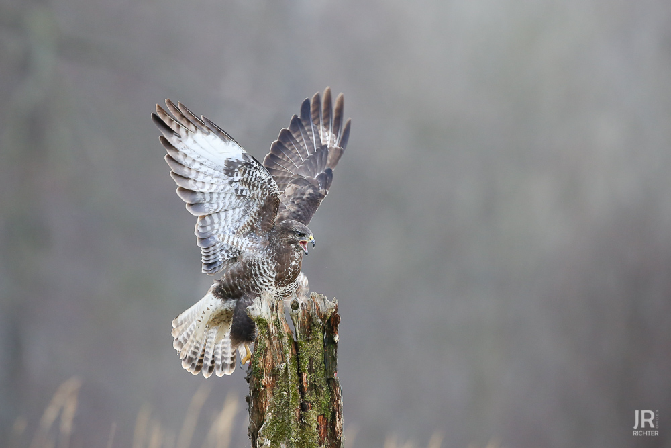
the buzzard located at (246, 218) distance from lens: 176 cm
